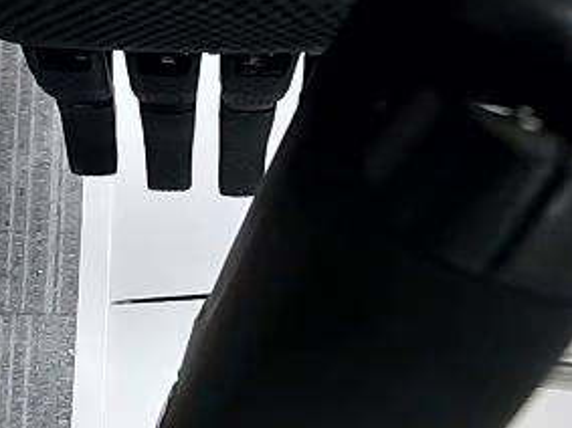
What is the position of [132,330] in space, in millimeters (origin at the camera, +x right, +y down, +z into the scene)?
(-126, 96, 488)

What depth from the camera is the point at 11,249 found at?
57.2 cm

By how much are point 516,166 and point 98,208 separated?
568 millimetres

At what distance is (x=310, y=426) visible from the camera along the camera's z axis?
2.14 inches

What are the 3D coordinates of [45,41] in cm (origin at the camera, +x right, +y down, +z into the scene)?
(-3.4, -2.5, 8.2)

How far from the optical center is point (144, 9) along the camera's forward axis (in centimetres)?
7.2

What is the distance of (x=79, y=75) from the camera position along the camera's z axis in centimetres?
11.7

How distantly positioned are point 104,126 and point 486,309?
0.116 meters

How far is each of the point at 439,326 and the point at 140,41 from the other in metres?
0.058

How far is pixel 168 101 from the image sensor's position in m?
0.139

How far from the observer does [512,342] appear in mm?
51

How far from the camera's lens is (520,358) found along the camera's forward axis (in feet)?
0.172

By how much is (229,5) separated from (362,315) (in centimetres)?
3.8

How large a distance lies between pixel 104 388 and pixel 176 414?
1.669ft

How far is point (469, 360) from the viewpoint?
51 mm

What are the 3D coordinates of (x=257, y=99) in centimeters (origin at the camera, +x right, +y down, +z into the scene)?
(-0.6, -2.5, 13.0)

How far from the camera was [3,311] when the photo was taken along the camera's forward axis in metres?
0.561

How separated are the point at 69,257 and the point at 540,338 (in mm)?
606
